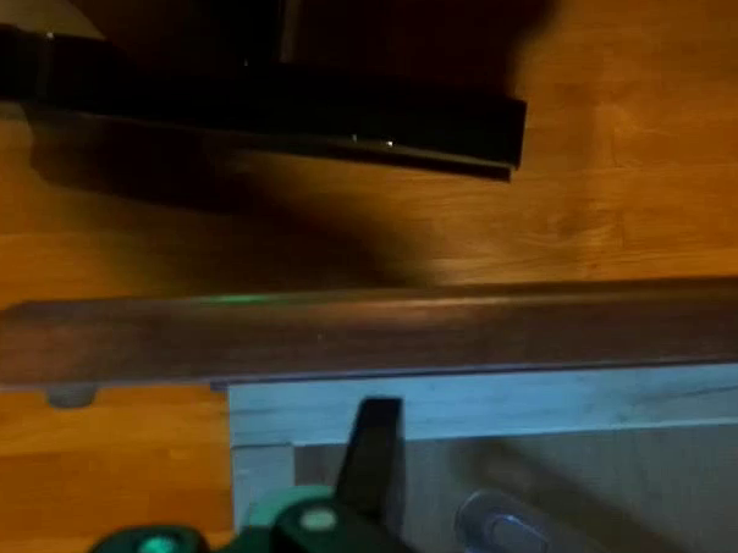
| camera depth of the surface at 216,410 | 42 inches |
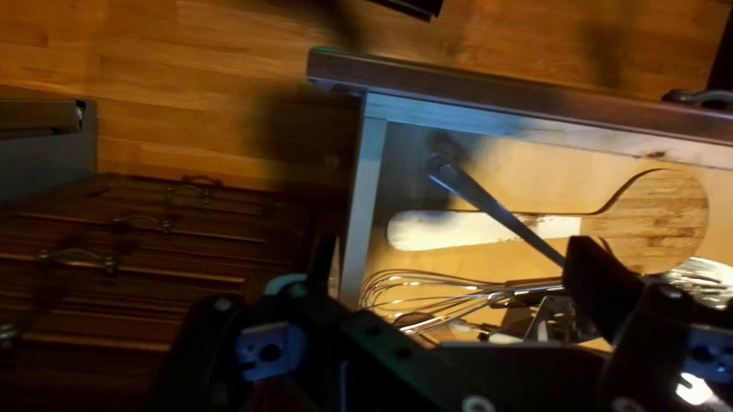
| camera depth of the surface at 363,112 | 12 inches |
